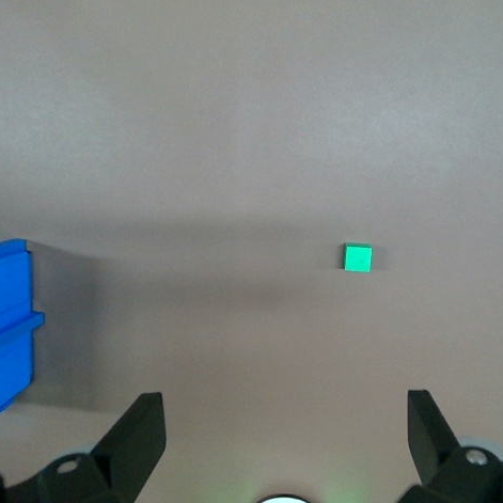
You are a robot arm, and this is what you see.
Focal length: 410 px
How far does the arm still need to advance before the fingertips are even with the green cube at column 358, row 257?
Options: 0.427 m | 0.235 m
0.427 m
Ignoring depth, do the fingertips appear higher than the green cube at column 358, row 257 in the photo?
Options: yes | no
no
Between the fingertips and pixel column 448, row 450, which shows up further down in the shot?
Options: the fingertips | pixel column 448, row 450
pixel column 448, row 450
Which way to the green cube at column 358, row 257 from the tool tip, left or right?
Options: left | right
right
